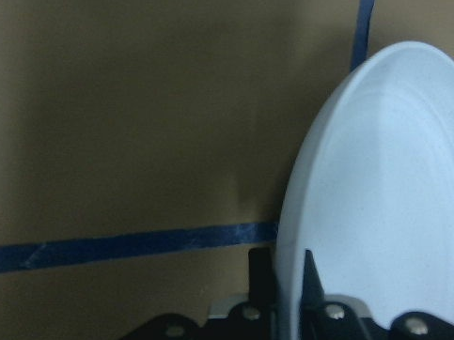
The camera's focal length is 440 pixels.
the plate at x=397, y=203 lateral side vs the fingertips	Right.
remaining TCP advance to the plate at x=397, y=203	62 millimeters.
